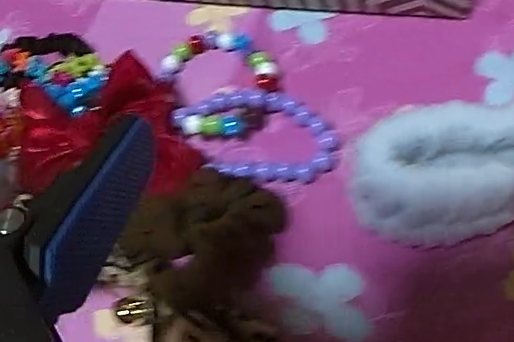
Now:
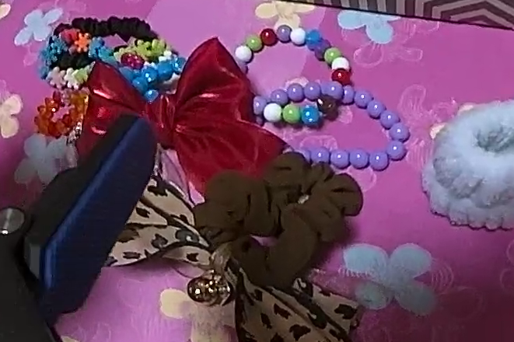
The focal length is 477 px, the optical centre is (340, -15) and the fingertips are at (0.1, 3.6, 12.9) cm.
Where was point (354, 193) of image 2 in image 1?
[276, 210]
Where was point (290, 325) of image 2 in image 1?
out of view
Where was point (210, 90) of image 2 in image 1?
[130, 105]
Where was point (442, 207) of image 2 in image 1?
[371, 224]
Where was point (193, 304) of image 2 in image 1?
[121, 324]
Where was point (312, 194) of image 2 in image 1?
[228, 212]
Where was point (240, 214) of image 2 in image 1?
[153, 234]
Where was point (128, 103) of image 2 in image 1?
[55, 122]
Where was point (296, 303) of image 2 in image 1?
[214, 327]
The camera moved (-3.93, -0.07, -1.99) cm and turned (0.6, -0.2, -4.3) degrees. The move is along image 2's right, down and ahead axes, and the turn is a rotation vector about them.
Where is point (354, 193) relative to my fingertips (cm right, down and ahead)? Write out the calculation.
Same point in image 1: (276, 210)
Lens distortion: too large to triangulate
Depth by eye ≈ 20.0 cm
Right of the camera ≈ 0.6 cm
Down from the camera ≈ 9.4 cm
Offset = (right, down, depth) − fingertips = (0.6, 9.4, 20.0) − (0.1, 3.6, 12.9) = (0.5, 5.8, 7.1) cm
Would closing now pinch that exact spot? no
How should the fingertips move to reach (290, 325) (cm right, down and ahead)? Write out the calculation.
Same point in image 1: out of view, so can't triangulate
Depth by eye ≈ 14.1 cm
Right of the camera ≈ -1.8 cm
Down from the camera ≈ 12.4 cm
Offset = (right, down, depth) − fingertips = (-1.8, 12.4, 14.1) − (0.1, 3.6, 12.9) = (-1.9, 8.8, 1.2) cm
Would closing now pinch that exact spot? no
